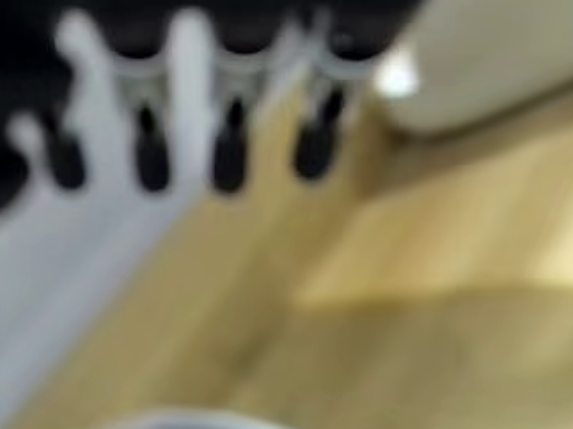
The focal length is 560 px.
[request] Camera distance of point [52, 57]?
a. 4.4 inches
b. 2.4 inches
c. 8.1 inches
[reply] b.
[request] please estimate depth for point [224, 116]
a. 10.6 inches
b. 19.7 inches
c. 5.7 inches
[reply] c.
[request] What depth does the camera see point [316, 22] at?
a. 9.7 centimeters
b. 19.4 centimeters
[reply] a.
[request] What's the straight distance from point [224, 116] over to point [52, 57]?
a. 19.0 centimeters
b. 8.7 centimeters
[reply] b.
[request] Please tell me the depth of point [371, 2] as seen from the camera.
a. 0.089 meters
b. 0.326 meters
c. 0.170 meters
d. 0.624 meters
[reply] a.
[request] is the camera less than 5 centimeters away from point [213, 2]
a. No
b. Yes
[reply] a.
